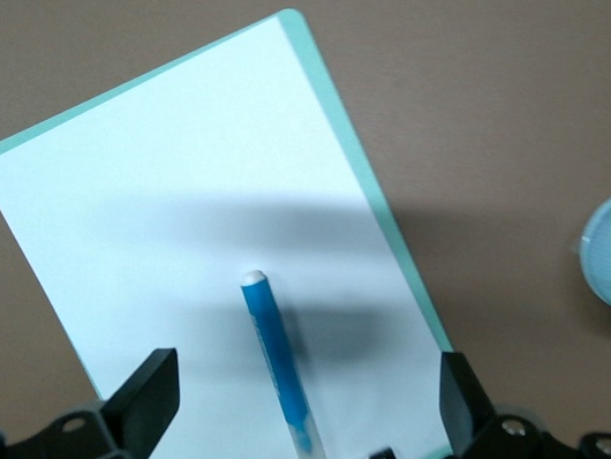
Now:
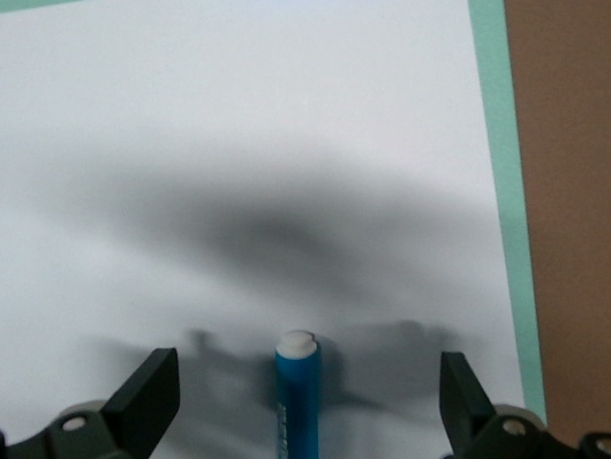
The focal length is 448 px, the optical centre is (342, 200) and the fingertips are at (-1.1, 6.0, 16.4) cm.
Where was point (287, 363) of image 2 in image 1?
[248, 289]
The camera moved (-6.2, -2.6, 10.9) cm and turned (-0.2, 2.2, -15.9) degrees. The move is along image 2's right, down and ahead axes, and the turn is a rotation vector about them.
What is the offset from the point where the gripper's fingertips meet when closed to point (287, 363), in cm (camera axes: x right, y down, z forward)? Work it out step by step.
In image 1: (248, 289)
Lens distortion: small
Without the rotation = (248, 289) rotated by (0.2, -2.2, 15.9) degrees = (209, 256)
Parallax in y = 256 - 363 = -107 px
Pixels from centre = 256 - 200 = 56 px
Depth = (focal length × move down - pixels from centre × move ahead) / parallax = (448 × (-2.6) - 56 × 10.9) / (-107) = (-1164.8 - 610.4) / (-107) = -1775.2 / (-107) = 16.6 cm
Right of the camera = (x - centre x) × depth / focal length = (287 - 342) × 16.6 / 448 = -2.0 cm
Down from the camera = (y - centre y) × depth / focal length = (363 - 200) × 16.6 / 448 = 6.0 cm
Offset = (right, down, depth) - fingertips = (-2.0, 6.0, 16.6) - (-1.1, 6.0, 16.4) = (-0.9, 0.0, 0.2) cm
Would closing now pinch that exact spot? yes
